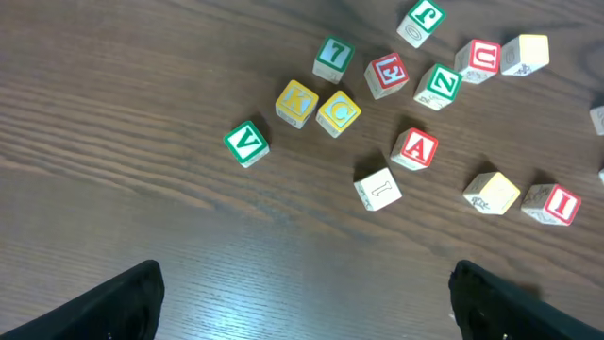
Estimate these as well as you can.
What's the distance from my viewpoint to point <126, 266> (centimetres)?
28.4 centimetres

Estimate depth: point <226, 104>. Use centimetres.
30.7 centimetres

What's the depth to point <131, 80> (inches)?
12.0 inches

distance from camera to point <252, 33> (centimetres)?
31.7 centimetres

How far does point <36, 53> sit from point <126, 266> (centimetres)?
23.0 centimetres

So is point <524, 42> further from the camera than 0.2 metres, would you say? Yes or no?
yes

